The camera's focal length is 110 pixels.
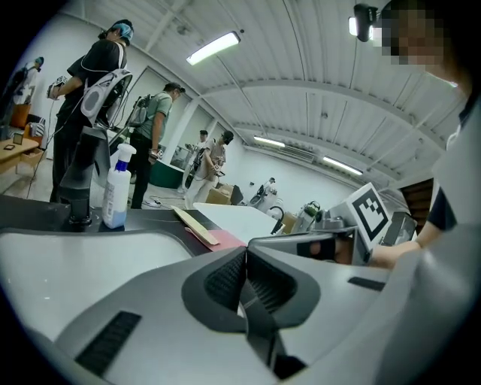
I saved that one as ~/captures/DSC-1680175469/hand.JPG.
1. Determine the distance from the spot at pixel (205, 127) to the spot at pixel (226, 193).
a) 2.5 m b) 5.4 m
a)
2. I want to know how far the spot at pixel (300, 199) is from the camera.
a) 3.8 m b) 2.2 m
a)
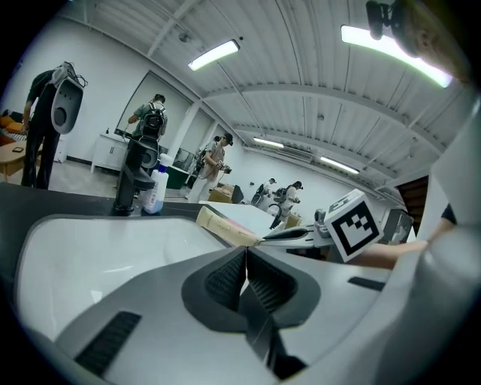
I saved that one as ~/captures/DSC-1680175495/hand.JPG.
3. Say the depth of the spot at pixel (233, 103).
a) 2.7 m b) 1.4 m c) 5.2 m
a)
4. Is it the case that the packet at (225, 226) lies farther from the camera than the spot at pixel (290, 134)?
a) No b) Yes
a)
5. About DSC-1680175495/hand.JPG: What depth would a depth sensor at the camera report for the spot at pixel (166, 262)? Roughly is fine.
0.2 m.
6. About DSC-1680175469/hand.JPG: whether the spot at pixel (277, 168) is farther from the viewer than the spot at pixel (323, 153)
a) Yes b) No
a)
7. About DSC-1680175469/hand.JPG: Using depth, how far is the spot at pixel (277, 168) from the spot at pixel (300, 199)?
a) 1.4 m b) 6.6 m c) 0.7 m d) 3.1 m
a)
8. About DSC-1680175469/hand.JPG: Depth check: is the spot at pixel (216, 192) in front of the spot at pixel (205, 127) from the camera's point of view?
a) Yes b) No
a)
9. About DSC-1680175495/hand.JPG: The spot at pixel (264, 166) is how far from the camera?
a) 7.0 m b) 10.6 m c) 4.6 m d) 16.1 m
c)
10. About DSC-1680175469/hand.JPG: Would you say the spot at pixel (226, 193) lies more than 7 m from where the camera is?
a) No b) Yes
a)
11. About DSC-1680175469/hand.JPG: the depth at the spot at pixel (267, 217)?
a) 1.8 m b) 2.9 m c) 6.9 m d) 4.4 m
a)
